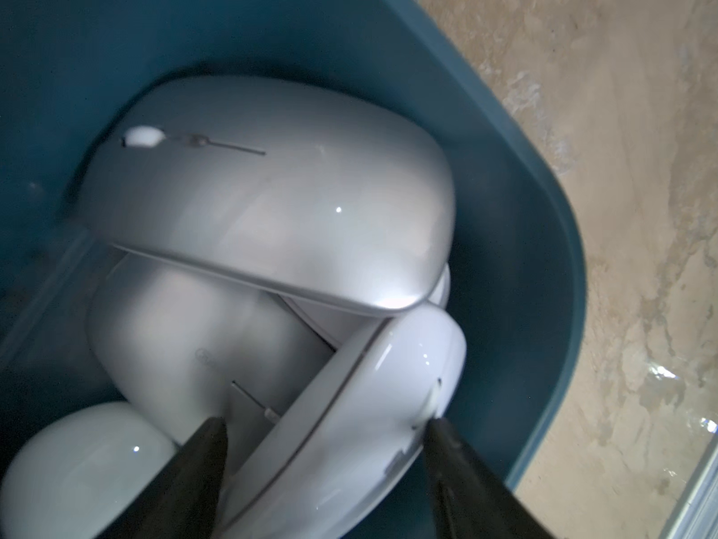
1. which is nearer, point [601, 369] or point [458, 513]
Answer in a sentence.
Point [458, 513] is the nearer one.
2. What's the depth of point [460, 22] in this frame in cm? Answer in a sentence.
Point [460, 22] sits about 14 centimeters away.
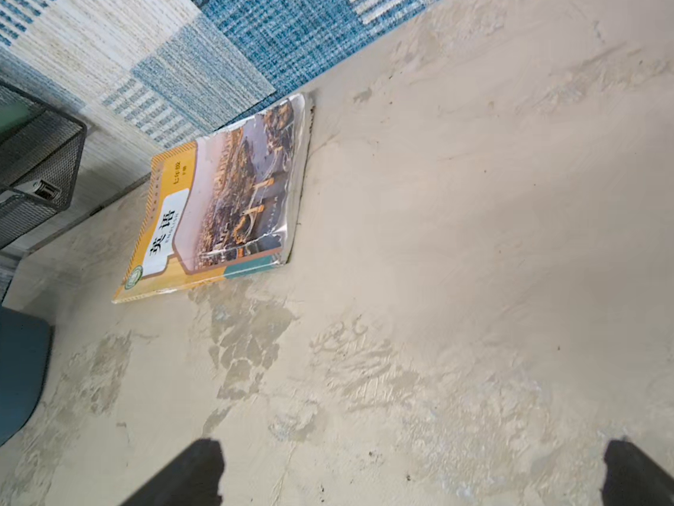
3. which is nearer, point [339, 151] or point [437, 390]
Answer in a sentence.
Point [437, 390] is the nearer one.
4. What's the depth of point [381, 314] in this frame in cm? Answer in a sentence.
Point [381, 314] sits about 29 centimeters away.
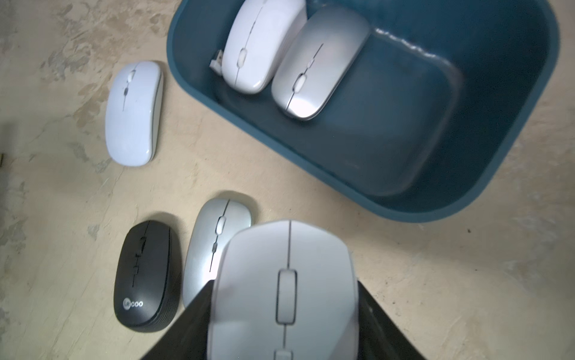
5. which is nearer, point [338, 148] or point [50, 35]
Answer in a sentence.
Point [338, 148] is the nearer one.
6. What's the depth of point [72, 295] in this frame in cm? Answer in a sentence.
Point [72, 295] sits about 23 centimeters away.
